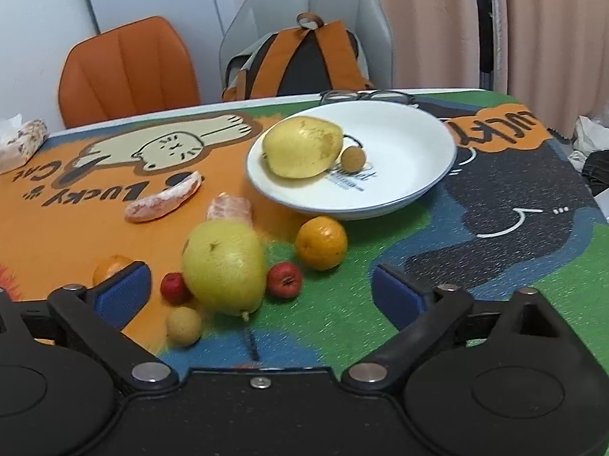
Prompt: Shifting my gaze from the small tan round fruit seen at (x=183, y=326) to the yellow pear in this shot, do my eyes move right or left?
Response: right

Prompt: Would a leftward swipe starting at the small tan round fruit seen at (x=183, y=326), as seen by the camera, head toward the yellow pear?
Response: no

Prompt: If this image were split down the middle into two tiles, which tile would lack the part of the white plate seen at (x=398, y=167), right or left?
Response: left

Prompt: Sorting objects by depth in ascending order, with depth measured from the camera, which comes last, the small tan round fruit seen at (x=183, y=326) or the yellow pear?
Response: the yellow pear

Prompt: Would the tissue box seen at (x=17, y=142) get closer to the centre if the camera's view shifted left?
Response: yes

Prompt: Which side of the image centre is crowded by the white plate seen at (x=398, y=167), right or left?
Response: right

